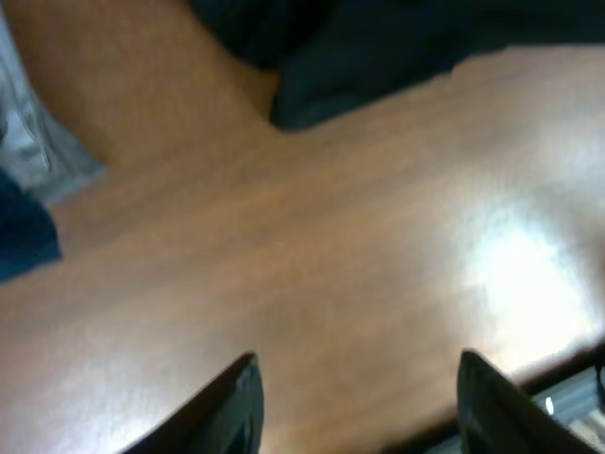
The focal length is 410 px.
[request] Left of the end effector or right of it, where's the navy garment at (6, 232)? Tell me briefly.
[reply] Should be left.
[request] The black fabric at (352, 49): nearer than 20 in to the end effector's fingertips? (yes/no)
[reply] yes
[request] How far in the gripper's pointing direction does the navy garment at (6, 232) lie beyond the fingertips (inches)? Round it. Tell me briefly.
[reply] 5 in more.
